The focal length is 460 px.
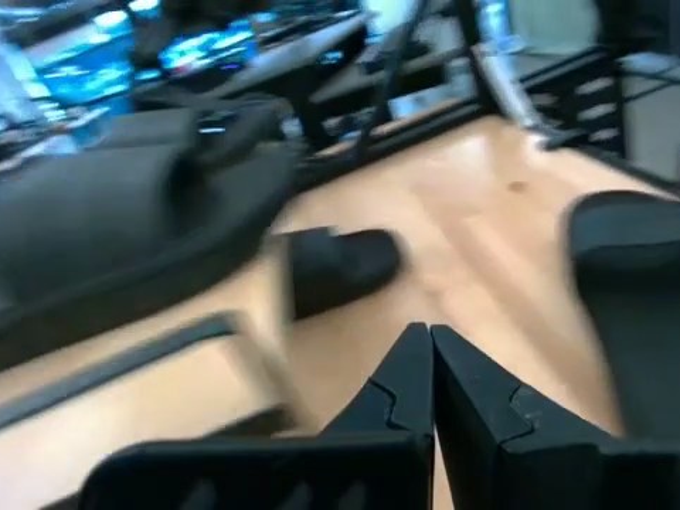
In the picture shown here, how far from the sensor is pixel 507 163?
0.559 meters

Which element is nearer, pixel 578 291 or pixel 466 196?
pixel 578 291

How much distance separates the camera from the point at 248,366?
0.170 metres

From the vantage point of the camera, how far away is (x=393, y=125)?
0.805m

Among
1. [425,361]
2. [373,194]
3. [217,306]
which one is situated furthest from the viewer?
[373,194]

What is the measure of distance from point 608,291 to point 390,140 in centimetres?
52.5

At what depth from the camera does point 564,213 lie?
16.67 inches

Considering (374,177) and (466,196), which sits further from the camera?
(374,177)

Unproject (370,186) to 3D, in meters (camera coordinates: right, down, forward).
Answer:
(0.045, -0.099, 0.665)

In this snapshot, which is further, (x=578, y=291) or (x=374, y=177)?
(x=374, y=177)

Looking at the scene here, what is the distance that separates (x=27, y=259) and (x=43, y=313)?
0.026 metres

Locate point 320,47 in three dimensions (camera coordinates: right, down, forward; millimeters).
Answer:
(-43, -497, 1112)

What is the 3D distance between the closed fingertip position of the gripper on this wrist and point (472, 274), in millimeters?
311

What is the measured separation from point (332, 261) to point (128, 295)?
22.9cm

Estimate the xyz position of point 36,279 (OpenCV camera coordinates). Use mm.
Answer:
(-137, 11, 221)

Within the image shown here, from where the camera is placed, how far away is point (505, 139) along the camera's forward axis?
625mm

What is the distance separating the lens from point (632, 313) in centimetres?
25.3

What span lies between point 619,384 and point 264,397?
0.183 meters

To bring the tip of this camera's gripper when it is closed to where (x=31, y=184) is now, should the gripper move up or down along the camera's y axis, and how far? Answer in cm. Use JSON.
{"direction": "up", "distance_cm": 5.6}

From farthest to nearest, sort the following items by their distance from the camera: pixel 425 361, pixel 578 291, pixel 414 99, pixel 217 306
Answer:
1. pixel 414 99
2. pixel 578 291
3. pixel 217 306
4. pixel 425 361

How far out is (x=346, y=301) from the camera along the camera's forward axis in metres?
0.437

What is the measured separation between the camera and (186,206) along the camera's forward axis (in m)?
0.258

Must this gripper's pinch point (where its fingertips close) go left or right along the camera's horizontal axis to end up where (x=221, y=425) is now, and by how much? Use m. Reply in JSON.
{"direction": "left", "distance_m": 0.059}

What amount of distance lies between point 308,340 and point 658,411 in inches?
11.06

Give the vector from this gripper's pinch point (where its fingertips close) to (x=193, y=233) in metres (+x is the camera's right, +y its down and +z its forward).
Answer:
(-0.094, -0.031, 0.130)

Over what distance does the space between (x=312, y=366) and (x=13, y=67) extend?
18.031 feet

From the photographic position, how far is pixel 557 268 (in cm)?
36.3
